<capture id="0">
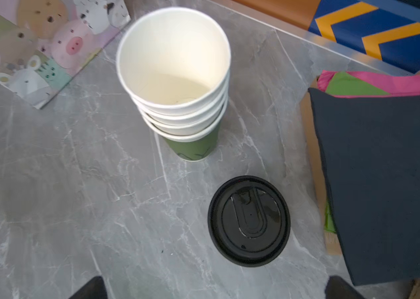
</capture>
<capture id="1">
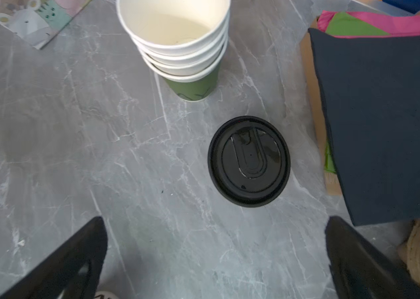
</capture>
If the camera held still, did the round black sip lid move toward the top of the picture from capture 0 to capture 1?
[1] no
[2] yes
2
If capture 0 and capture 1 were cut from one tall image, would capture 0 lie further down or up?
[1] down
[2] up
2
